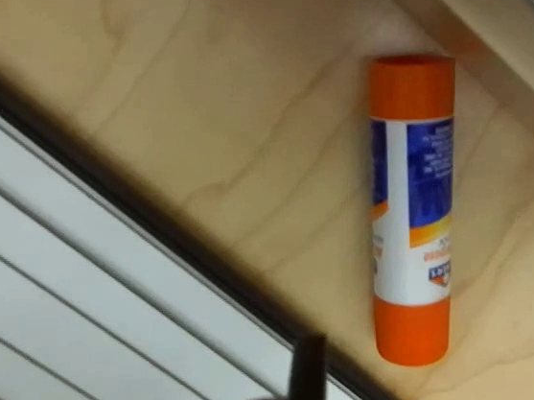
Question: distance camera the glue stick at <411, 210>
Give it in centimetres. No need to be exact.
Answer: Around 23 cm

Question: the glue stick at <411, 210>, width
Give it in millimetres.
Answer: Around 26 mm

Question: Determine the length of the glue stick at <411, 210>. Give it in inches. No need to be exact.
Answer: Around 4 in

